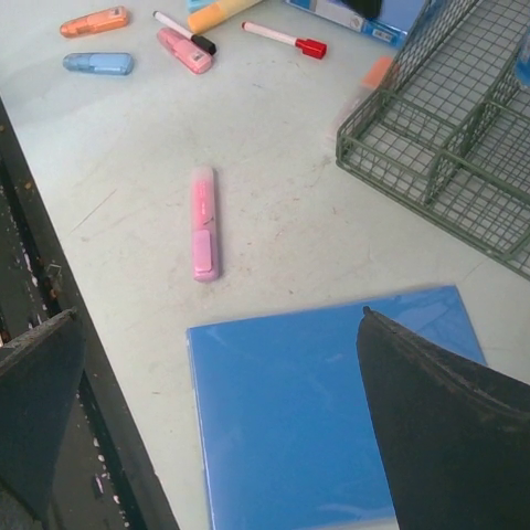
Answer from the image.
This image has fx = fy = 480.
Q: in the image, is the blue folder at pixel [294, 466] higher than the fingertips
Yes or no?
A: No
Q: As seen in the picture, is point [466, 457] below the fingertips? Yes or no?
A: Yes
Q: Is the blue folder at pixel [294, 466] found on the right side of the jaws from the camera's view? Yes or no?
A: Yes
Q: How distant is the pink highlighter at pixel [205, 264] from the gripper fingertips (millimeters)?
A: 273
